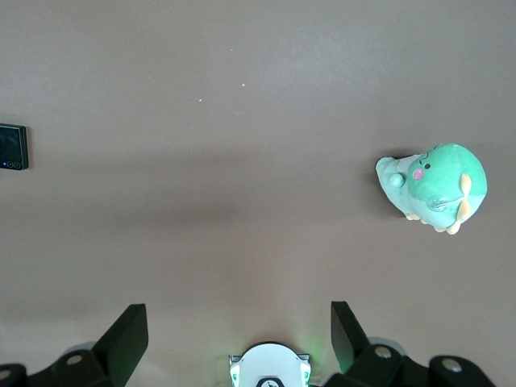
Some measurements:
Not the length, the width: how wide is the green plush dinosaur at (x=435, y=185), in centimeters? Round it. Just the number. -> 16
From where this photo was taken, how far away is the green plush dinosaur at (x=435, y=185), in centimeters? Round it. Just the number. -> 43
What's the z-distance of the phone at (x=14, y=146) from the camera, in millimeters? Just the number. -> 579
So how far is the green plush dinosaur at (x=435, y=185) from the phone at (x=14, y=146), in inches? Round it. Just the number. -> 29
